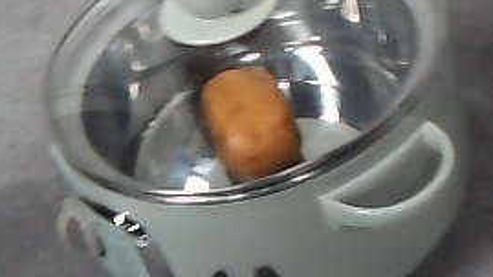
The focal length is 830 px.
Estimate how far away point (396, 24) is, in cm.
48.5
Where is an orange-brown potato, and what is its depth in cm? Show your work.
Pixel: (248, 114)
Edges: (211, 136), (290, 106)
Size in pixels = √((290 - 211)² + (136 - 106)²) = 85 px
Real size ≈ 5.1 cm
Distance = focal length · real size / size in pixels = 830 · 5.1 / 85 = 49.8 cm
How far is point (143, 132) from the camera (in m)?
0.541
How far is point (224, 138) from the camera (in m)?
0.494
